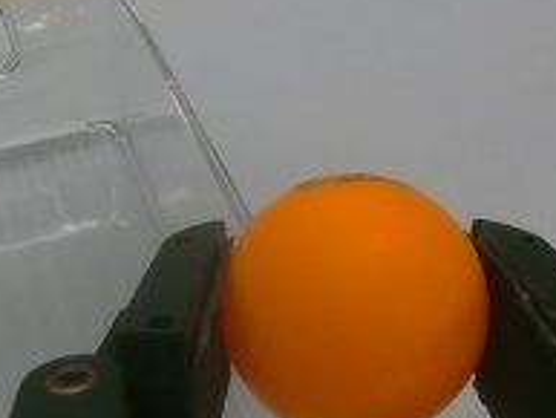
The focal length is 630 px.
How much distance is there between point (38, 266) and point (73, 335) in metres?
0.03

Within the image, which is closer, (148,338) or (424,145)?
(148,338)

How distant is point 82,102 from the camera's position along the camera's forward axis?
0.27 meters

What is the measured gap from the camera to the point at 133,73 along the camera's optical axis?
8.87 inches

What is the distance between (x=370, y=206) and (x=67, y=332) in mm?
169

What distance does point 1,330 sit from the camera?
0.21 metres

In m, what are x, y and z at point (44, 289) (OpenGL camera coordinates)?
(-0.083, -0.029, -0.224)

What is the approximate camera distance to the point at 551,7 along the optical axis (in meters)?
0.38

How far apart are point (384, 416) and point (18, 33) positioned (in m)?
0.21

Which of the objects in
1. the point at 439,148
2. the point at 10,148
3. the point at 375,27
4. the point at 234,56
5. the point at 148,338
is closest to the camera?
the point at 148,338

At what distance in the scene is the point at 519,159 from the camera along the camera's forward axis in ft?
0.95

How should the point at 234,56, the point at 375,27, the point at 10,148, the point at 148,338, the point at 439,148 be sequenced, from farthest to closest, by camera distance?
the point at 375,27
the point at 234,56
the point at 439,148
the point at 10,148
the point at 148,338

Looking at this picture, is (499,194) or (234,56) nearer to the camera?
(499,194)

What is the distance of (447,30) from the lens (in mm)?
351

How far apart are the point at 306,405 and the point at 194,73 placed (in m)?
0.25

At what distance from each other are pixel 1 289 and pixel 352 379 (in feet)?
0.60

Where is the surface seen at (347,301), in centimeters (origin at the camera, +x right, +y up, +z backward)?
(0.8, -1.0, -6.9)

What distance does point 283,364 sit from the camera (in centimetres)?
7.8

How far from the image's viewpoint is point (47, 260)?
0.23 meters

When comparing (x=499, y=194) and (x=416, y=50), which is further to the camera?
(x=416, y=50)

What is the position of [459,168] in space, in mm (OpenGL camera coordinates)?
(82, 18, -283)

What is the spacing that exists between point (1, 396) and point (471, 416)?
0.505 feet

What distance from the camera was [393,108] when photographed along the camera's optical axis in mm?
305
